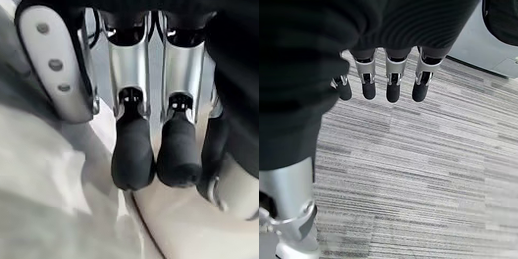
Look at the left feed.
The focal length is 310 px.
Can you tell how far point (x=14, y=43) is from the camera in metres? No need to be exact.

Point (x=14, y=43) sits about 0.17 meters away.

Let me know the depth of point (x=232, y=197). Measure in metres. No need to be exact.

0.10 meters, roughly.

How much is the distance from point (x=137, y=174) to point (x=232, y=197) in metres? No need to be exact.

Straight line: 0.04 meters.

